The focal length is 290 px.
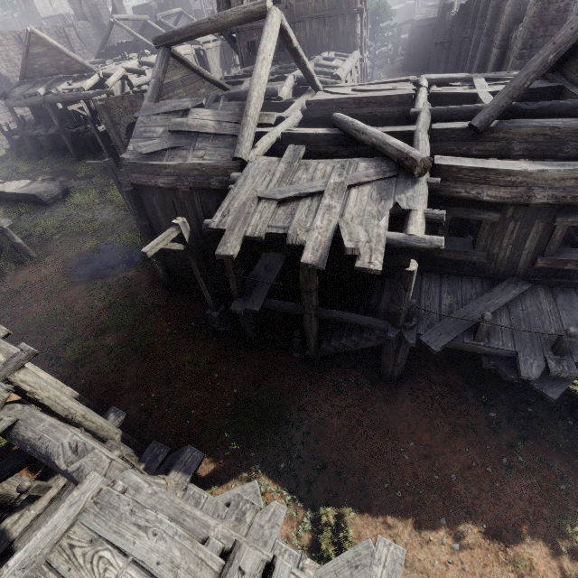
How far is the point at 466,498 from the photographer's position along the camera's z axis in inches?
265

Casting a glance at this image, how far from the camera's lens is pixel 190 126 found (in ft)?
29.9

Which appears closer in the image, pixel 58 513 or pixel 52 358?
pixel 58 513

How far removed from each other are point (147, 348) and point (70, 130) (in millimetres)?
24402

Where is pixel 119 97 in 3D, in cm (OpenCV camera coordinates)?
(-1162, -1317, 1983)

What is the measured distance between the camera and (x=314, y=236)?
5906 millimetres

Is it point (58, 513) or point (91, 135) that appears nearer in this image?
point (58, 513)

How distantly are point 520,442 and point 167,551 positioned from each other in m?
8.29

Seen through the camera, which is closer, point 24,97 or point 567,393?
point 567,393

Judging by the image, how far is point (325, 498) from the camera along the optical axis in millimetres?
7113

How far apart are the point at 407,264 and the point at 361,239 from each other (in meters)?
1.44

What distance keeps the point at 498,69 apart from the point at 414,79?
321 inches

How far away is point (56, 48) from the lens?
22500 millimetres

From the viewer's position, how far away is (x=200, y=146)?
9031 millimetres

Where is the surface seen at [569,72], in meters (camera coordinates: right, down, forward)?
(9.41, -7.26, 9.70)

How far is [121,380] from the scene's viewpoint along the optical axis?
10.1 metres

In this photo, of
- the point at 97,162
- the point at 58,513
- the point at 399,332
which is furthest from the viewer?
the point at 97,162

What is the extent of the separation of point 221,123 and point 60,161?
88.1ft

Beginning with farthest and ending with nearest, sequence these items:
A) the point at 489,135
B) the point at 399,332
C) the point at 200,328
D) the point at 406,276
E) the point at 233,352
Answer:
the point at 200,328 > the point at 233,352 > the point at 489,135 > the point at 399,332 > the point at 406,276

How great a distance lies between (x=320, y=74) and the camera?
15.7 meters

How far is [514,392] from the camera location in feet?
27.2

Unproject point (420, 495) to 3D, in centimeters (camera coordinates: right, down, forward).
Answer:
(313, 492, 689)

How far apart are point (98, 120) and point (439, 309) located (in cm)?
2859
